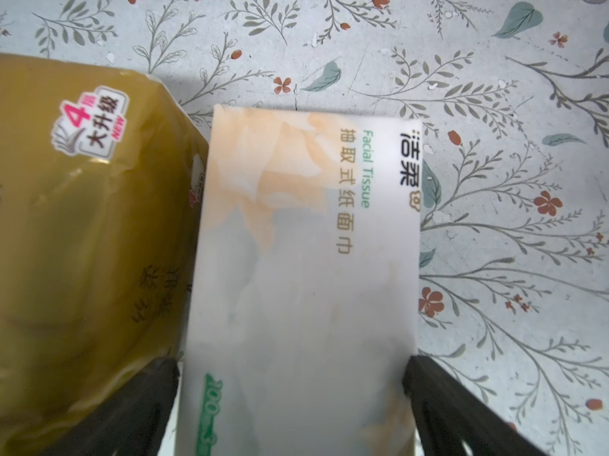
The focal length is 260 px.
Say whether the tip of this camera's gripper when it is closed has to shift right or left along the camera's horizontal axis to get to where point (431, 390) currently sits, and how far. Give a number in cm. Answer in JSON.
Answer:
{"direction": "right", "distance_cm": 4.3}

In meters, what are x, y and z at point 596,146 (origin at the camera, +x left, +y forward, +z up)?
(-0.167, 0.152, 0.044)

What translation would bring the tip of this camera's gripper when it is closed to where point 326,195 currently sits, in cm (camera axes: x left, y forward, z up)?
(-1.1, 0.4, 6.1)

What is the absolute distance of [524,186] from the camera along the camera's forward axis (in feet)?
0.49

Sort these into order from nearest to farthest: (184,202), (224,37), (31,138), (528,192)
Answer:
(31,138) → (184,202) → (528,192) → (224,37)

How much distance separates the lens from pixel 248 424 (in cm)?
8.9

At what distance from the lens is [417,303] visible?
9.7cm

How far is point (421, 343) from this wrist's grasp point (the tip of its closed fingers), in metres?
0.08

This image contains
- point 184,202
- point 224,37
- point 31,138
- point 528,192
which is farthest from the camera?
point 224,37

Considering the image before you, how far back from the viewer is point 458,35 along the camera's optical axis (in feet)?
0.54

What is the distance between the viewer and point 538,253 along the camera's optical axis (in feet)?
0.47

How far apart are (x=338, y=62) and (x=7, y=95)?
158mm

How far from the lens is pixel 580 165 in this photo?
15.0cm

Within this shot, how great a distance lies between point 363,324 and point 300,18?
182mm

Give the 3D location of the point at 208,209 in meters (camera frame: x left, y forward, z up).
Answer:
(0.037, 0.096, 0.007)

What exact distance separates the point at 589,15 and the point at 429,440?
24.6 cm

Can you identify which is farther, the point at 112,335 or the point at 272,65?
the point at 272,65

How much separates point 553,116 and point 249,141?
180 millimetres

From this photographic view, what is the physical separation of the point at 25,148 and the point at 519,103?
23.7cm

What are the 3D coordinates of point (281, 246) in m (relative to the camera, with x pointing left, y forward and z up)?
(0.009, 0.096, -0.007)

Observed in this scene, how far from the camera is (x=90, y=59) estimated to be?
0.17 metres

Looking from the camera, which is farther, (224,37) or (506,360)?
(224,37)

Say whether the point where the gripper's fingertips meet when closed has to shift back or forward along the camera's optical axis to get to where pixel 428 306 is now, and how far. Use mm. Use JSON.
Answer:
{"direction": "forward", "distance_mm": 46}

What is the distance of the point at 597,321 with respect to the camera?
0.454 feet

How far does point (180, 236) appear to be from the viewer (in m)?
0.12

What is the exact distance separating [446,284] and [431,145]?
76mm

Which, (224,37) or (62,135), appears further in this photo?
(224,37)
